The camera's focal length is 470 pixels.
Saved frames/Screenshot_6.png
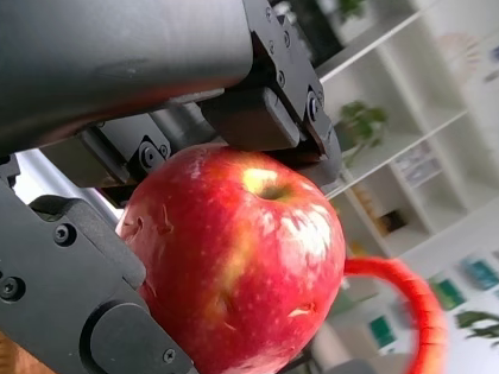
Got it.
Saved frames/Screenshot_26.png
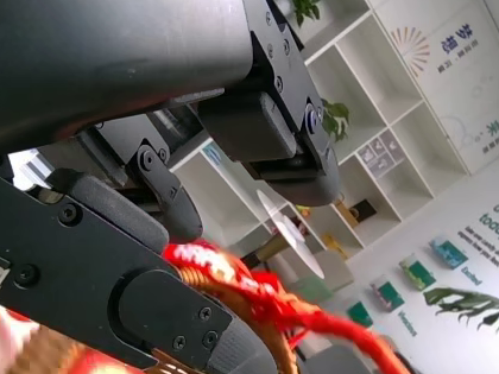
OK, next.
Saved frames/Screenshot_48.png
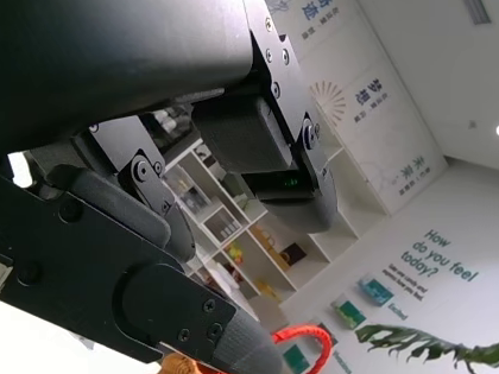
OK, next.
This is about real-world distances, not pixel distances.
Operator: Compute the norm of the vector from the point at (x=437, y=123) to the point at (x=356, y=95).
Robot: 0.70 meters
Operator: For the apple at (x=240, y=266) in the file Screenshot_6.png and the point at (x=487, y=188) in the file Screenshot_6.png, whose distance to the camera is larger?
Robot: the point at (x=487, y=188) in the file Screenshot_6.png
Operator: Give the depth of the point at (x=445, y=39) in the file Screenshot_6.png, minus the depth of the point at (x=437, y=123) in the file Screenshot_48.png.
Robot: -0.61 meters
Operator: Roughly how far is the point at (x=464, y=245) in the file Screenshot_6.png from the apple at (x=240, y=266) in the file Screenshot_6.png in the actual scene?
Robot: 3.56 meters
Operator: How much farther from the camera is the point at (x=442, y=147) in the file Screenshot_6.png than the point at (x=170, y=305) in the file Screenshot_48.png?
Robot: 3.43 meters
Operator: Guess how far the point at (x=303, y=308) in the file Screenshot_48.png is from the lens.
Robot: 3.65 meters
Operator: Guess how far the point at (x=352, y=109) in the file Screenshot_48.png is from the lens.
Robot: 3.62 meters
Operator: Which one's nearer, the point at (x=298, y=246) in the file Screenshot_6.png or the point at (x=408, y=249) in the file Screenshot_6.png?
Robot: the point at (x=298, y=246) in the file Screenshot_6.png
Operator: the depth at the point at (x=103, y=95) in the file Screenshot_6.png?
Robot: 0.07 meters
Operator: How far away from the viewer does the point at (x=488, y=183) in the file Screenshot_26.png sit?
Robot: 3.46 meters
